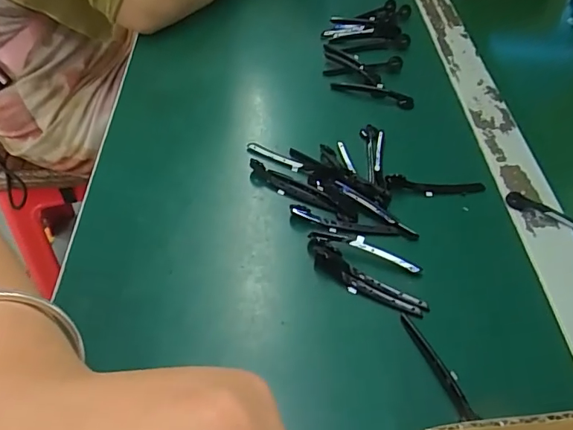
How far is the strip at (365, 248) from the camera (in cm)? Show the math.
Endpoints: (312, 231), (421, 270)
True size: about 7.4 cm
Size in pixels = sqrt((421 - 312)^2 + (270 - 231)^2) = 116 px
Focal length: about 470 px
Depth = focal length * true size / size in pixels = 470 * 7.4 / 116 = 30.0 cm
